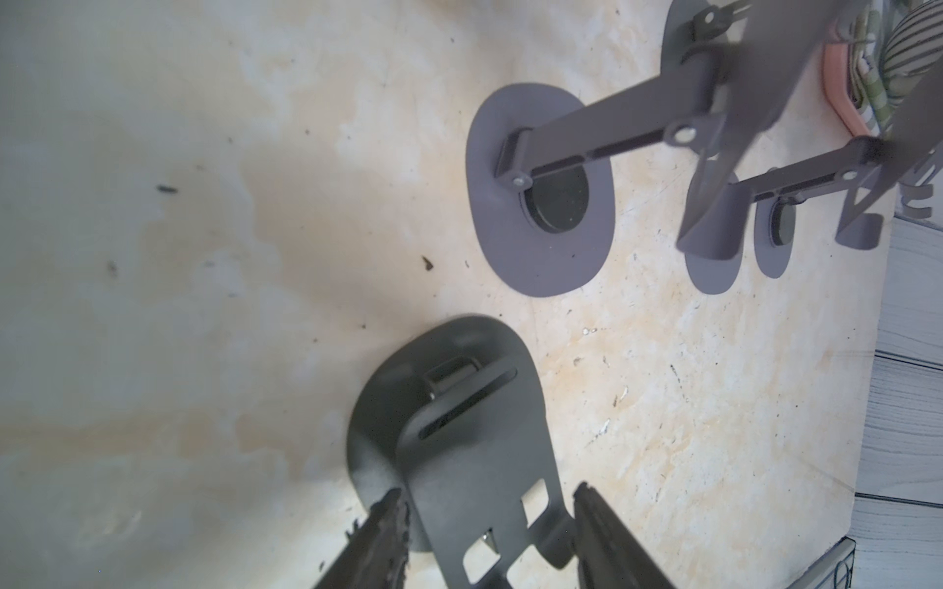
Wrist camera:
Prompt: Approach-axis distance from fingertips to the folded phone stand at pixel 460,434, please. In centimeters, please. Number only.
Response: 2.4

